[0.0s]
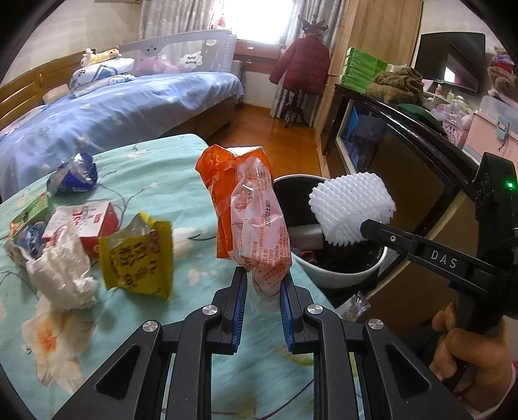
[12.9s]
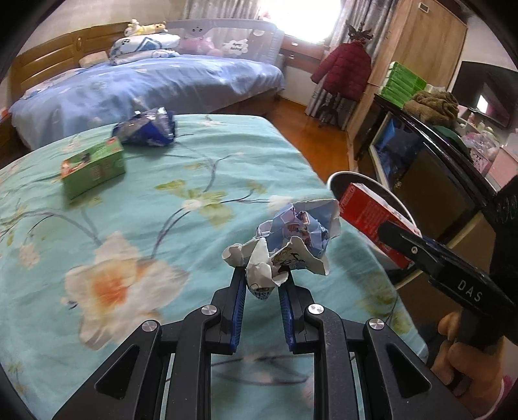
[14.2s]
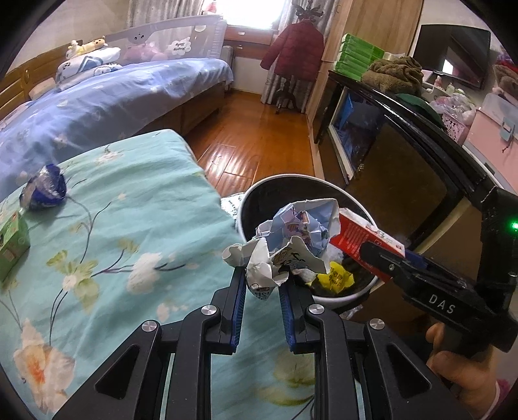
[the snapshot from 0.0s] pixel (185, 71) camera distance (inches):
55.1
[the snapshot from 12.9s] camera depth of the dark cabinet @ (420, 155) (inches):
19.5
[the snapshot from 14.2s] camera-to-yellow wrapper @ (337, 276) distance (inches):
9.2
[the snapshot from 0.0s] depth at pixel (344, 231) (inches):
6.7
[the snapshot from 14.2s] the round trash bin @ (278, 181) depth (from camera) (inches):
11.0
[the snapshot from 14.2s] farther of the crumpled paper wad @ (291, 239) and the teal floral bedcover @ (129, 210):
teal floral bedcover
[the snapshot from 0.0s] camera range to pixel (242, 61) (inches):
71.3
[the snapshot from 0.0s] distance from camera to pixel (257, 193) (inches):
4.5
